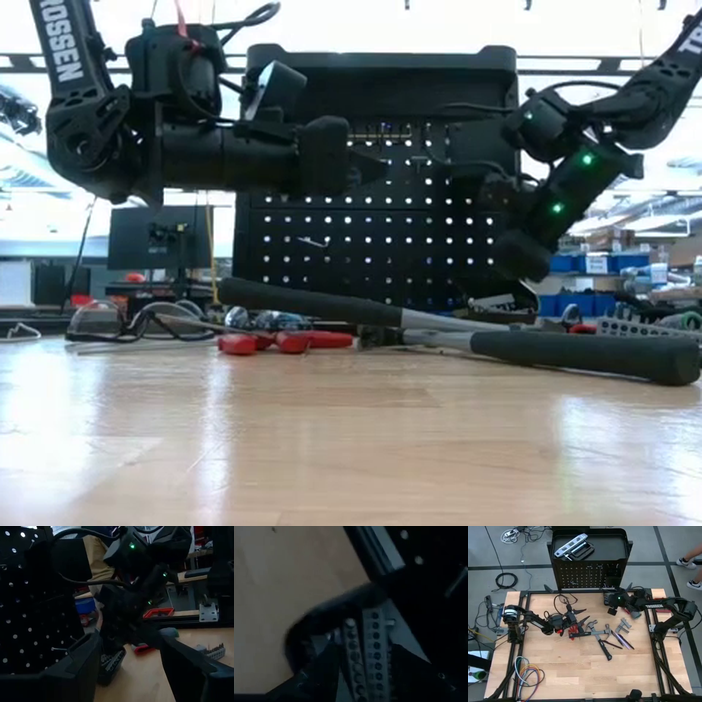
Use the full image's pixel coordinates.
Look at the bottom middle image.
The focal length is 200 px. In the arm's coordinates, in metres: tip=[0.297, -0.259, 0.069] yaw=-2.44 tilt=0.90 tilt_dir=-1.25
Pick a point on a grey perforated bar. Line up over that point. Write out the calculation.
Grey perforated bar: pixel (357, 674)
Going straight down, the gripper lands at: (345, 661)
Offset right in the picture: about 0.010 m
Offset up in the picture: about -0.007 m
Picture right, in the arm's axes = (cos(yaw), sin(yaw)) = (cos(-2.44), sin(-2.44)) = (-0.764, -0.645)
Picture up, in the arm's axes = (-sin(yaw), cos(yaw)) = (0.645, -0.764)
Move = offset right * picture right + offset up * picture up = 0.010 * (-0.764, -0.645) + (-0.007) * (0.645, -0.764) = (-0.012, -0.001) m
New position = tip + move = (0.297, -0.259) + (-0.012, -0.001) = (0.285, -0.260) m
Length of the move = sqrt((-0.012)^2 + (-0.001)^2) = 0.012 m
Lined up before moving (within 0.02 m)? 0.012 < 0.02, so yes
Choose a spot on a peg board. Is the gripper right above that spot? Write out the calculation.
Peg board: pixel (465, 567)
Going straight down, the gripper lands at: (345, 661)
Offset right in the picture: about 0.096 m
Offset up in the picture: about 0.083 m
Picture right, in the arm's axes = (cos(yaw), sin(yaw)) = (cos(-2.44), sin(-2.44)) = (-0.764, -0.645)
Picture up, in the arm's axes = (-sin(yaw), cos(yaw)) = (0.645, -0.764)
Move = offset right * picture right + offset up * picture up = 0.096 * (-0.764, -0.645) + 0.083 * (0.645, -0.764) = (-0.020, -0.125) m
New position = tip + move = (0.297, -0.259) + (-0.020, -0.125) = (0.277, -0.384) m
Length of the move = sqrt((-0.020)^2 + (-0.125)^2) = 0.127 m
Lined up (within 0.02 m)? 0.127 >= 0.02, so no
